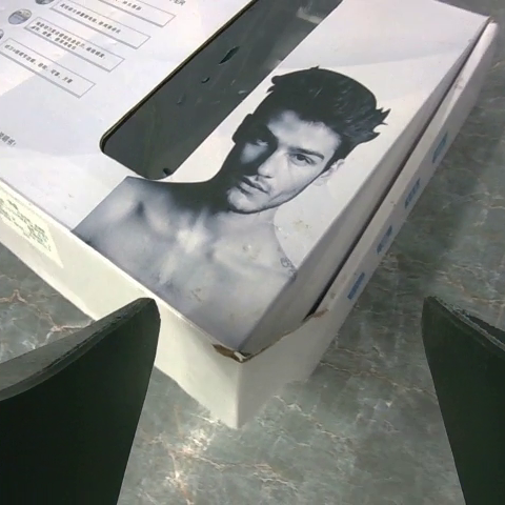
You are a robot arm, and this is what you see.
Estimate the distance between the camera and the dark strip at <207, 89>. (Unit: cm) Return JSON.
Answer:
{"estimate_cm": 21.7}
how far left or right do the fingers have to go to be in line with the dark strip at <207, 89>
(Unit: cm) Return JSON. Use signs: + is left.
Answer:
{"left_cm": 4.0}
